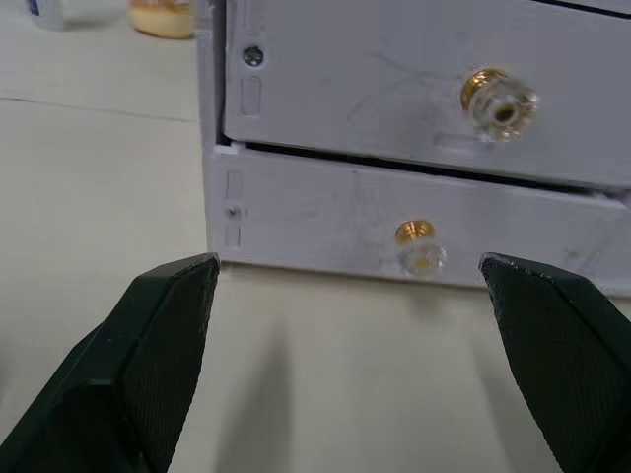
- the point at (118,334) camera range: 0.061 m
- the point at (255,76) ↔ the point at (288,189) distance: 0.042 m
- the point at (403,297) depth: 0.170 m
